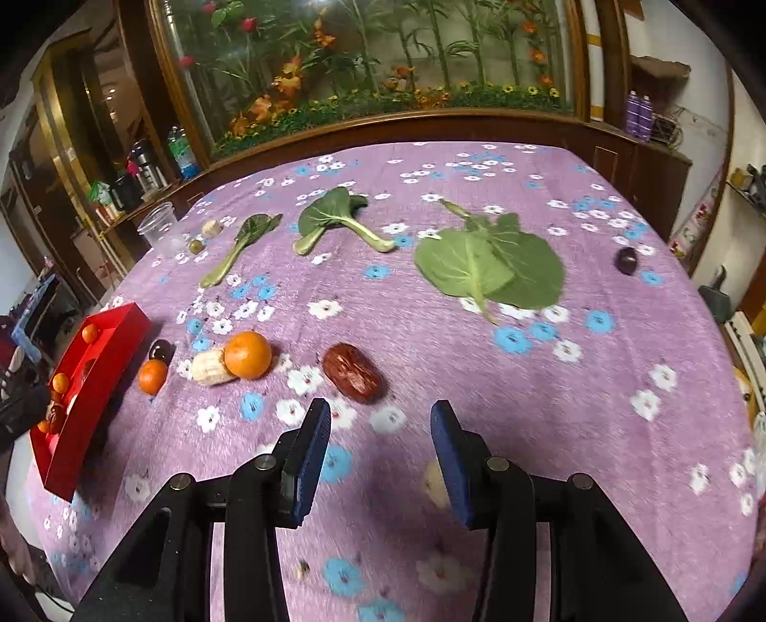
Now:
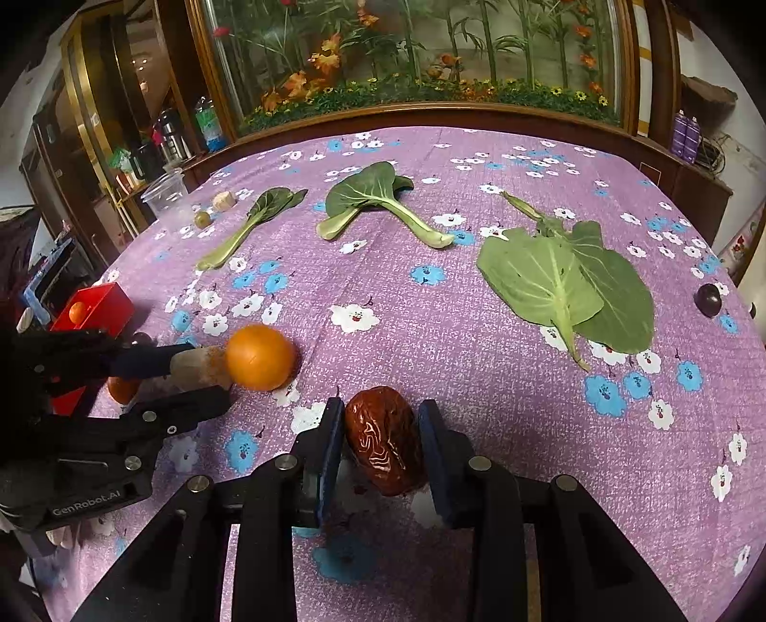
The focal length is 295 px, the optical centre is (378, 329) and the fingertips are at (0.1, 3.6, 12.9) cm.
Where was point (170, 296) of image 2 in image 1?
[179, 311]
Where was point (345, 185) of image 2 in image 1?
[312, 209]
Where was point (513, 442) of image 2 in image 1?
[437, 374]
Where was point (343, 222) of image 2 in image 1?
[312, 240]
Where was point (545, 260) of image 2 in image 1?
[461, 249]
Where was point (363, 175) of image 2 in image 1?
[326, 198]
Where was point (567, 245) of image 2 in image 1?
[485, 235]
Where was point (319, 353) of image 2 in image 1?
[302, 335]
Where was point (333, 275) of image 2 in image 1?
[308, 281]
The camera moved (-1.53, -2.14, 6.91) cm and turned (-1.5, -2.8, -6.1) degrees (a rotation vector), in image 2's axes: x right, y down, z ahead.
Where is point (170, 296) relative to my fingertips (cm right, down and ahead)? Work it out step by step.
Match in image 1: (179, 311)
Lens distortion: significant, but it mostly cancels in the depth
Without the rotation = (179, 311) rotated by (1.5, 2.8, 6.1) degrees = (202, 284)
Disparity in x = 202 − 170 = 32 px
Pixels from centre = 202 − 378 = -176 px
Depth = (focal length × move right − pixels from centre × move ahead) / disparity = (295 × (-1.53) − (-176) × 6.91) / 32 = (-451.35 − (-1216.16)) / 32 = 764.81 / 32 = 23.9 cm
Right of the camera ≈ -20.8 cm
Down from the camera ≈ -3.3 cm
From the fingertips = (right, down, depth) − fingertips = (-20.8, -3.3, 23.9) − (0.1, 3.6, 12.9) = (-20.9, -6.9, 11.0) cm
Between the fingers? no
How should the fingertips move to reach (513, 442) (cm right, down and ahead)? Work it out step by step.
Match in image 1: (437, 374)
Lens distortion: too large to triangulate
Depth ≈ 11.2 cm
Right of the camera ≈ 5.9 cm
Down from the camera ≈ 4.9 cm
From the fingertips = (right, down, depth) − fingertips = (5.9, 4.9, 11.2) − (0.1, 3.6, 12.9) = (5.8, 1.3, -1.7) cm
Between the fingers? no
